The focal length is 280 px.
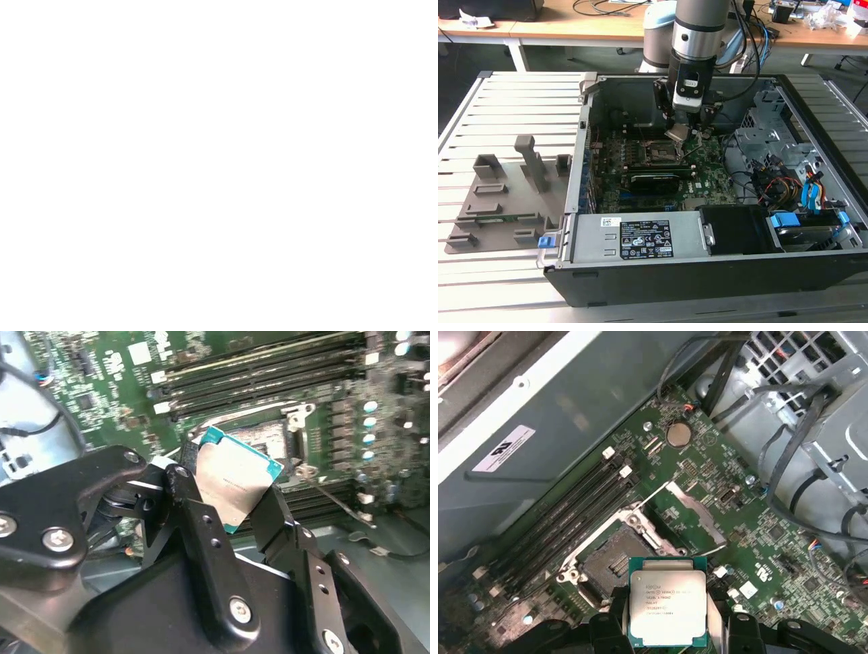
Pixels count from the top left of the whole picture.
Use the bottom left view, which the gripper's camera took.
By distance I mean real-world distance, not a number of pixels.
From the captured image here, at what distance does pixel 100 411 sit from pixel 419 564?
0.916ft

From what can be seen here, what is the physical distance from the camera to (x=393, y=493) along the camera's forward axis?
0.255m

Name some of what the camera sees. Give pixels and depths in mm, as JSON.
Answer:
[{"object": "cpu", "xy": [232, 482], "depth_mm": 145}]

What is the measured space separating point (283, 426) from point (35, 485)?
0.190 meters

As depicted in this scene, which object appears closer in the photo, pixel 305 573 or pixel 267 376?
pixel 305 573

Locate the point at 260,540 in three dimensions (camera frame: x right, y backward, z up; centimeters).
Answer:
(2.2, -13.6, -2.4)

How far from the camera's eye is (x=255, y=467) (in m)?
0.142

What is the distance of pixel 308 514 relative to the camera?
26.7 cm

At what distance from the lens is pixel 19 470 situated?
242mm

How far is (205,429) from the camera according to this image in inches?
8.67

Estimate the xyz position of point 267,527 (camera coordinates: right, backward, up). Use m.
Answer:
(0.026, -0.135, -0.017)

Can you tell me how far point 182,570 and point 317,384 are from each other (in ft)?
0.625

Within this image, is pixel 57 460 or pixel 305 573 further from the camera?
pixel 57 460

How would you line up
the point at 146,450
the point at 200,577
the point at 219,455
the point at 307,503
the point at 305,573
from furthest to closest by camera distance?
1. the point at 307,503
2. the point at 146,450
3. the point at 219,455
4. the point at 305,573
5. the point at 200,577

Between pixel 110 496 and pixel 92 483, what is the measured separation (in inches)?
0.78

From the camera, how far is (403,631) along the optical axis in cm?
8.7

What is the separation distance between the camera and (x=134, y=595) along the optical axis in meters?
0.061

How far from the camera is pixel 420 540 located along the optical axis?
0.233m
